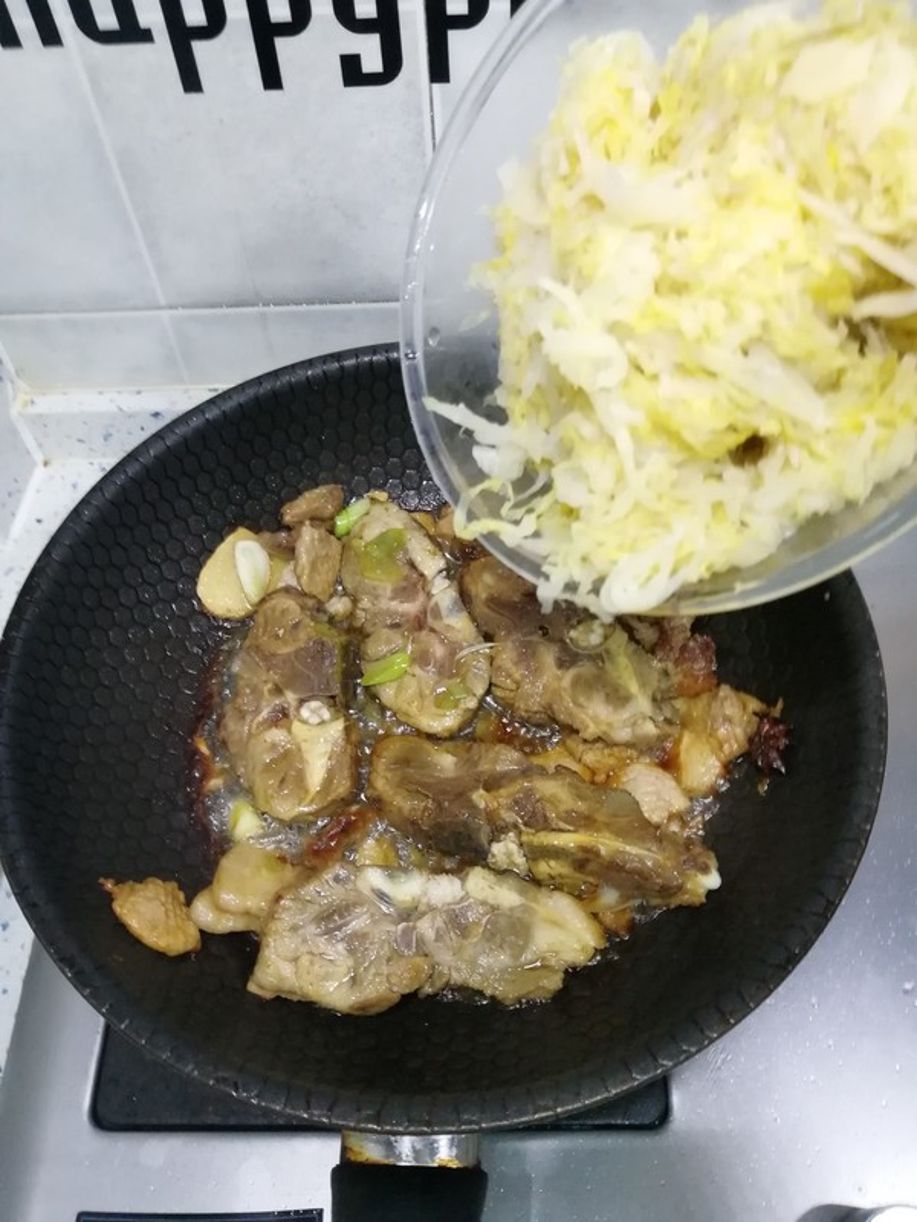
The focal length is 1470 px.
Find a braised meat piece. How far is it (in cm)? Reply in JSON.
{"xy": [417, 938], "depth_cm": 50.1}
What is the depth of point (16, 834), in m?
0.47
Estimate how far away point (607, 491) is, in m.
0.42
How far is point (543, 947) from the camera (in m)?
0.50
